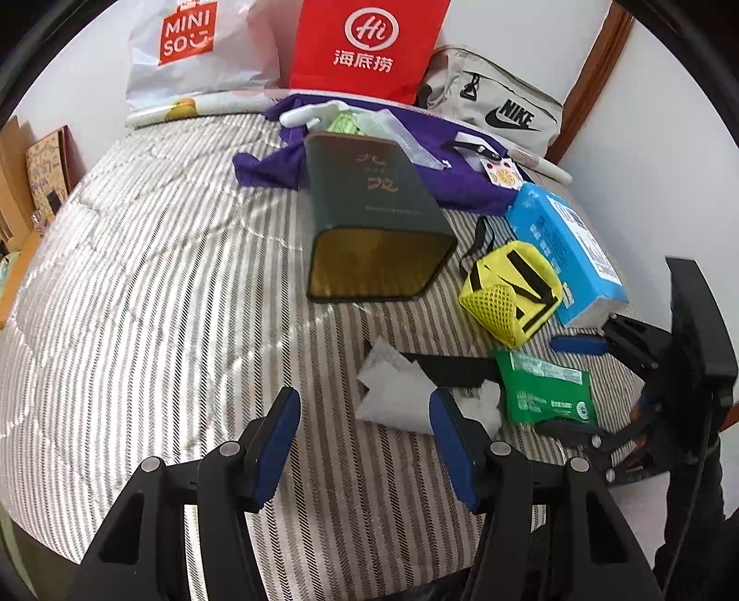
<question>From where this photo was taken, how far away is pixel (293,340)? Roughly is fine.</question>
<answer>6 inches.</answer>
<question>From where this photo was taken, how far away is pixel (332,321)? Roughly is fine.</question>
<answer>7 inches.</answer>
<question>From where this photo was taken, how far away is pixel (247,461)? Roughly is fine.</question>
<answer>3 inches.</answer>
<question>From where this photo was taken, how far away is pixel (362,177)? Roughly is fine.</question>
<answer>6 inches.</answer>
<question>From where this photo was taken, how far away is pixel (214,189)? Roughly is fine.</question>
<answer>8 inches.</answer>
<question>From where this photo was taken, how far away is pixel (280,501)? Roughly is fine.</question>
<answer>4 inches.</answer>
